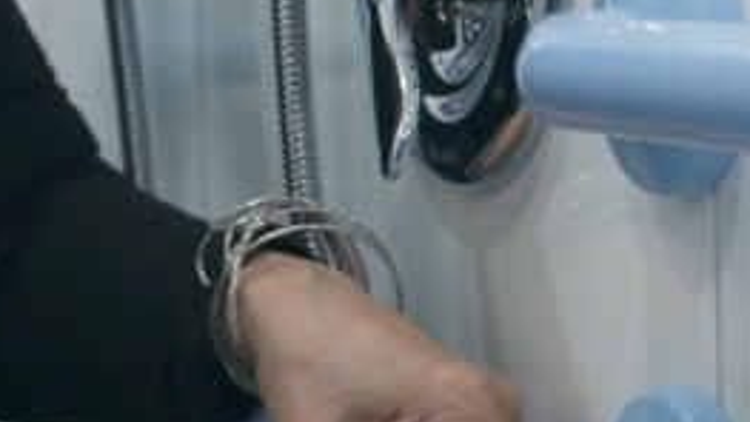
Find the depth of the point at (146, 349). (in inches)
Approximately 44 in.
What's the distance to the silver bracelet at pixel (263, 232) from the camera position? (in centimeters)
About 110 cm.
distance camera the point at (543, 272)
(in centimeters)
The point at (543, 272) sits about 108 cm away.
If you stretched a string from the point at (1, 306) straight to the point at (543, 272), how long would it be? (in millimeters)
Close to 240 mm.
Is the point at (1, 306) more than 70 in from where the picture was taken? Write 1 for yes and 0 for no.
0
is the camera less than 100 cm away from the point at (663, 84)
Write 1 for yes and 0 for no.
1
